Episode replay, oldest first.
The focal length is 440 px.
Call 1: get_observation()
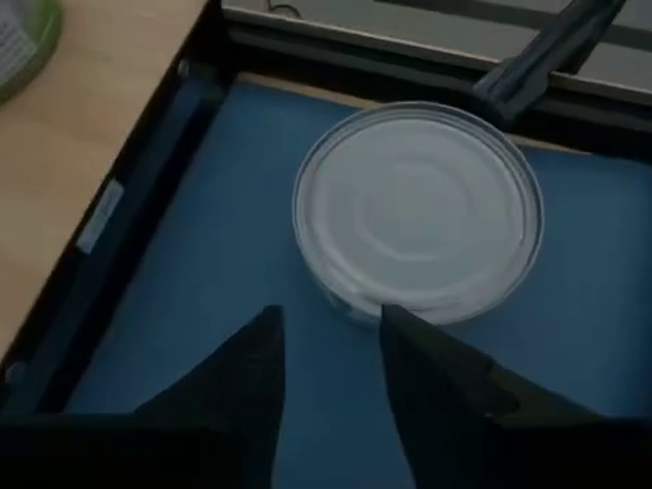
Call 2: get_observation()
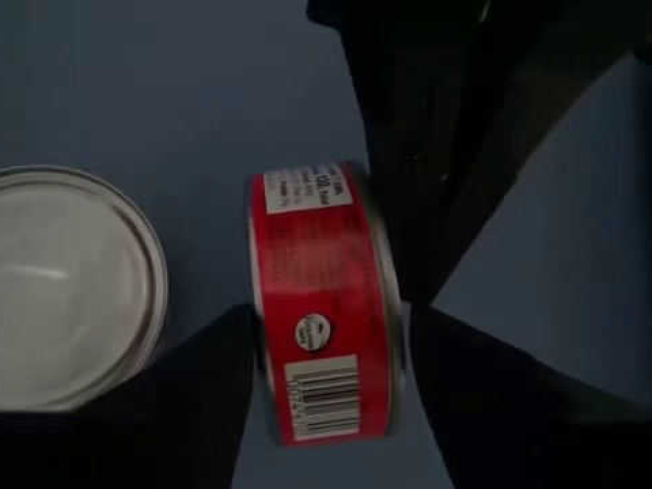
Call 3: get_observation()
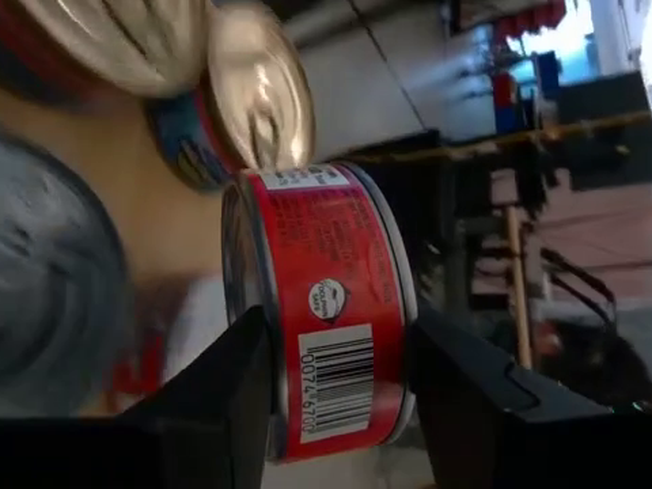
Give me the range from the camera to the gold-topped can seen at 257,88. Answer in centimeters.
20.3 centimetres
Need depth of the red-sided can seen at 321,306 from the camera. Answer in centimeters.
9.0 centimetres
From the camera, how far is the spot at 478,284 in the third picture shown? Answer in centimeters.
246.3 centimetres
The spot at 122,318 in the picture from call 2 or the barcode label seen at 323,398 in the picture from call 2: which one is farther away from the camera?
the spot at 122,318 in the picture from call 2
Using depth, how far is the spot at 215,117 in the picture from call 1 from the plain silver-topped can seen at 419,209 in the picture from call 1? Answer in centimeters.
11.7 centimetres
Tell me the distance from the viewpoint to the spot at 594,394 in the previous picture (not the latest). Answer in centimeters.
6.6 centimetres
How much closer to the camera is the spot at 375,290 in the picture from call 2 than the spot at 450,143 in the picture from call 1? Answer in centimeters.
6.5 centimetres
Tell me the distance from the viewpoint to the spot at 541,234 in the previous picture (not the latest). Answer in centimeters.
21.8 centimetres
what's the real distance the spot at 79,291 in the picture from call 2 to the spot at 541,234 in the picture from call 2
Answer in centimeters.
20.0 centimetres
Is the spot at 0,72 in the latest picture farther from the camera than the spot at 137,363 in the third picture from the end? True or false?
false
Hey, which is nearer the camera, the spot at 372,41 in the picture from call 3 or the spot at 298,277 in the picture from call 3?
the spot at 298,277 in the picture from call 3
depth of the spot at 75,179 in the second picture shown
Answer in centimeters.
14.3 centimetres
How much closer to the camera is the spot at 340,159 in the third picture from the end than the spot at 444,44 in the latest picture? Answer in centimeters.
425.5 centimetres
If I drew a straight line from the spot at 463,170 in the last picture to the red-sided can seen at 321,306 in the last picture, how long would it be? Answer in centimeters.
251.6 centimetres
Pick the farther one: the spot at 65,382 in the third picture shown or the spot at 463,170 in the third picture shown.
the spot at 463,170 in the third picture shown
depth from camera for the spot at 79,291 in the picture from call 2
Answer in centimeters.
13.5 centimetres
